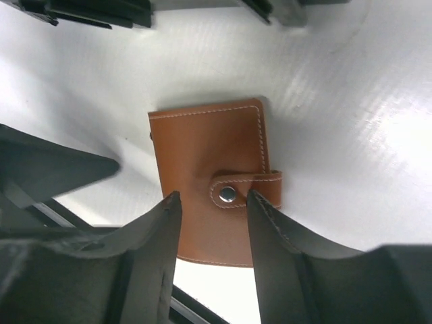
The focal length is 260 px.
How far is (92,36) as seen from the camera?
7.46 inches

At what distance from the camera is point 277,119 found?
6.06 inches

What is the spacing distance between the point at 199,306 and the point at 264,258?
0.152 meters

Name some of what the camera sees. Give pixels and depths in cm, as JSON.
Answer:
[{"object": "snap", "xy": [227, 195], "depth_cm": 16.1}, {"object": "wallet", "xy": [203, 158], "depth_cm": 16.4}]

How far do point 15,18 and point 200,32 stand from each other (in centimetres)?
16.6

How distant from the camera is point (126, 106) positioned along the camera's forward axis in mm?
196

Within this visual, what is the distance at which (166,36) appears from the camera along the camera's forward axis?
166 mm

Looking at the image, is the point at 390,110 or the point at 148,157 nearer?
the point at 390,110

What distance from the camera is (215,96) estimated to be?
0.542 feet

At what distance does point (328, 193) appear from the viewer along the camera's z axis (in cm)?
15.5

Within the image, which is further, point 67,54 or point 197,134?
point 67,54

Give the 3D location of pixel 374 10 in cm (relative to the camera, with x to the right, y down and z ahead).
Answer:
(7.2, -6.8, 12.2)

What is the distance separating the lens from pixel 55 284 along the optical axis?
0.040 metres

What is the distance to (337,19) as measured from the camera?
0.128m

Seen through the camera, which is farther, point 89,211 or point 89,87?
point 89,211

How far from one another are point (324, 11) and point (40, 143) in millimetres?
182

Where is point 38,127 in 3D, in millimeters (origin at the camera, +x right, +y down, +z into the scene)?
(-163, -28, 242)
